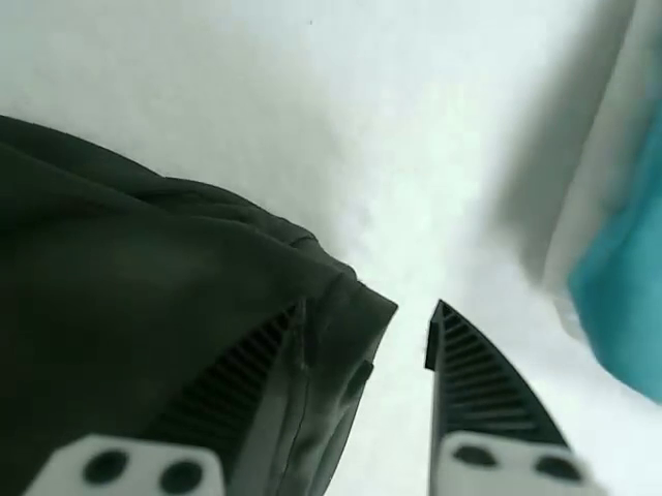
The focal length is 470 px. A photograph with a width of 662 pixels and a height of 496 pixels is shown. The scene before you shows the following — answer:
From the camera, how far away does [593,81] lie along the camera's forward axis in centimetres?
15.1

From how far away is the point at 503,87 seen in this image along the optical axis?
15.2 cm

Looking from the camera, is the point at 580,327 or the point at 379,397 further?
the point at 379,397

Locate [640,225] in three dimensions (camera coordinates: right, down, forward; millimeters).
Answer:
(79, -6, 123)

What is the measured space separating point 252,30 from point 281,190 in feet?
0.169

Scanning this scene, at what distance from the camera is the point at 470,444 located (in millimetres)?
77

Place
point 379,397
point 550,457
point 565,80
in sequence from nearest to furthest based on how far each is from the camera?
point 550,457 < point 565,80 < point 379,397

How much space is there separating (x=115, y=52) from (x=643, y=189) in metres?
0.163

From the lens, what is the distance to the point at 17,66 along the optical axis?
0.152 m

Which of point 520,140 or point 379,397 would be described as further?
point 379,397

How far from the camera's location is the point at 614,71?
148mm

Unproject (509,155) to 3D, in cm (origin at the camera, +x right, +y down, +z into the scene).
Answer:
(5.7, -3.1, 15.8)

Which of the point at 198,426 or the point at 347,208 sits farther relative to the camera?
the point at 347,208

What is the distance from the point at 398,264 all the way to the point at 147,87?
0.343ft

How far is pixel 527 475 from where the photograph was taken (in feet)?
0.234

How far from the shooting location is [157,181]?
0.158 meters

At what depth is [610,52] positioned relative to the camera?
148 millimetres

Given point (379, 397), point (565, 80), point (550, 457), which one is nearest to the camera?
point (550, 457)

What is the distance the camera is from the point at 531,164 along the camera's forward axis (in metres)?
0.159

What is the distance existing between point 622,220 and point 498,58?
0.206 feet

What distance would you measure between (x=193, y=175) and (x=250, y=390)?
0.304ft

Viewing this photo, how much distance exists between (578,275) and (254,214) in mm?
105

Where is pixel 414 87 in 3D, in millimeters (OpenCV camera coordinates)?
(23, -52, 152)
